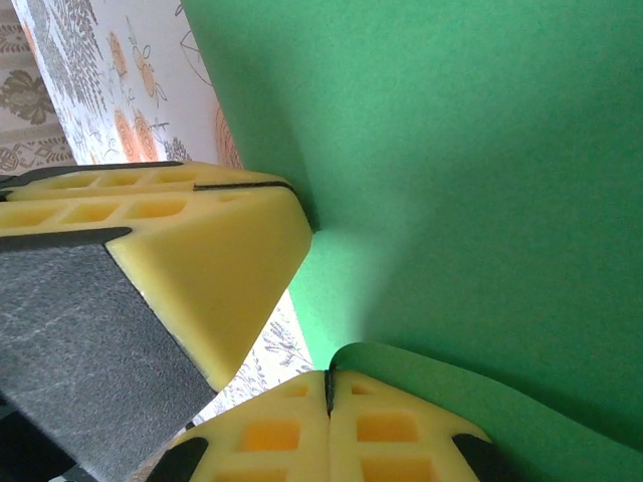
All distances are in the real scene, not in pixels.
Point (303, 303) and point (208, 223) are 5.0 cm apart.
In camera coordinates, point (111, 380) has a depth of 6.9 cm.
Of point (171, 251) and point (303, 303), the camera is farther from point (303, 303).
